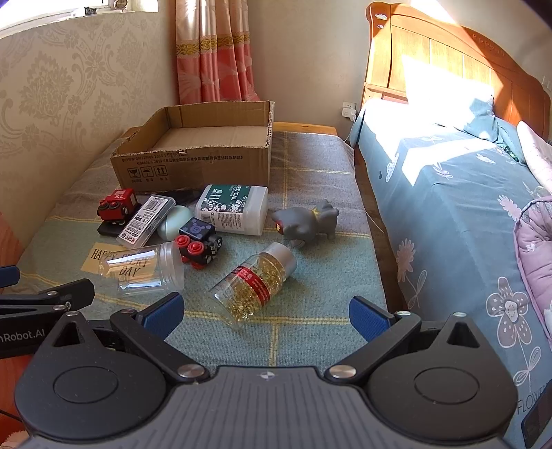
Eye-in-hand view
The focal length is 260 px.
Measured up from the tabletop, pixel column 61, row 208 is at 0 mm.
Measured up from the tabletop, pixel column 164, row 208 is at 32 mm.
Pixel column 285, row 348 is 0 mm above the tabletop.
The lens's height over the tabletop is 240 mm.
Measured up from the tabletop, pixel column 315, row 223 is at 34 mm.
